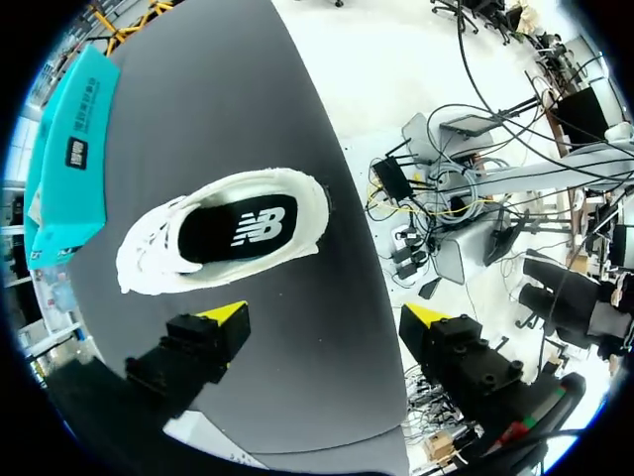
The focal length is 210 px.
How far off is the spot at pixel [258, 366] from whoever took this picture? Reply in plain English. Roughly 24.6cm.
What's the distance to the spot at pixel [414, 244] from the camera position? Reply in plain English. The spot at pixel [414, 244] sits about 88.2cm away.
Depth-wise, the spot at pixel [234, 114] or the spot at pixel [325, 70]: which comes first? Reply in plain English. The spot at pixel [234, 114] is the nearer one.
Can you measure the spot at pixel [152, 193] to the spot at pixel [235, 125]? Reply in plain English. About 15.5cm, straight-line.
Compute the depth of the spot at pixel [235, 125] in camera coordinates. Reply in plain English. Depth: 22.9cm.
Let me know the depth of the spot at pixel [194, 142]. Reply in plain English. 22.5cm.
